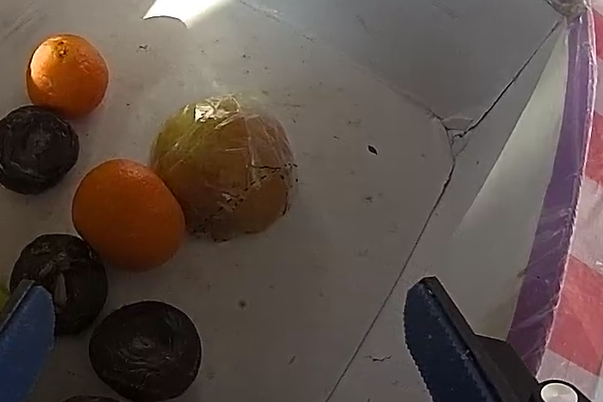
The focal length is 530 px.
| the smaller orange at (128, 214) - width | 46 mm |
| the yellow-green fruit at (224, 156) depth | 213 mm |
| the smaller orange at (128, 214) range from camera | 195 mm |
